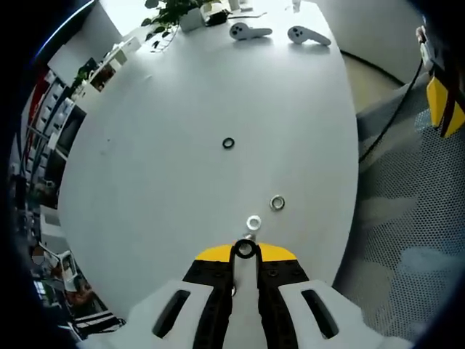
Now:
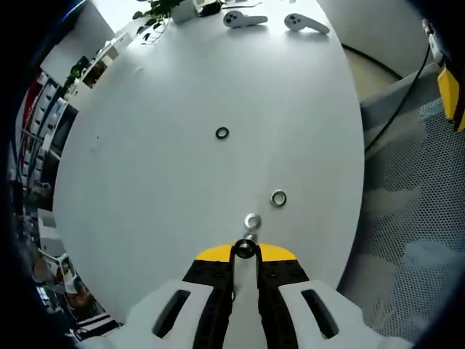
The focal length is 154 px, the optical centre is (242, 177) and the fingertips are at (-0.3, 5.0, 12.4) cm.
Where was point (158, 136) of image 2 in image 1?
[167, 142]
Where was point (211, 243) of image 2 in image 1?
[212, 244]
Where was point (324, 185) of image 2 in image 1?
[320, 193]
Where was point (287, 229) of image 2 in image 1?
[285, 231]
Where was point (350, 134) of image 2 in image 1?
[345, 144]
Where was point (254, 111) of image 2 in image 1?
[258, 122]
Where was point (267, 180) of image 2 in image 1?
[267, 186]
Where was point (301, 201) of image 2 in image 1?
[299, 207]
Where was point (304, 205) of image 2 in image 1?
[301, 210]
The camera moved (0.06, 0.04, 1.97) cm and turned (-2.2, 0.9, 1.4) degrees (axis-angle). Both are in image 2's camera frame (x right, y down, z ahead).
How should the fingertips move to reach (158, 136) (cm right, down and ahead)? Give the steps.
Same point in image 1: (167, 142)
Lens distortion: too large to triangulate
Depth ≈ 22.7 cm
Right of the camera ≈ -14.2 cm
Down from the camera ≈ -6.9 cm
Offset = (right, down, depth) - fingertips = (-14.2, -6.9, 22.7) - (-0.3, 5.0, 12.4) = (-13.9, -11.9, 10.3) cm
Would closing now pinch that exact spot? no
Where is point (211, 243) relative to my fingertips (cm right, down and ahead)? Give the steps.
Same point in image 1: (212, 244)
Lens distortion: small
With the camera's turn undone = (212, 244) rotated by (2.2, -0.9, -1.4) degrees = (212, 238)
Shift in y = 238 - 243 = -5 px, too small to triangulate
Depth ≈ 17.7 cm
Right of the camera ≈ -3.8 cm
Down from the camera ≈ 8.3 cm
Offset = (right, down, depth) - fingertips = (-3.8, 8.3, 17.7) - (-0.3, 5.0, 12.4) = (-3.5, 3.3, 5.3) cm
Would closing now pinch that exact spot? no
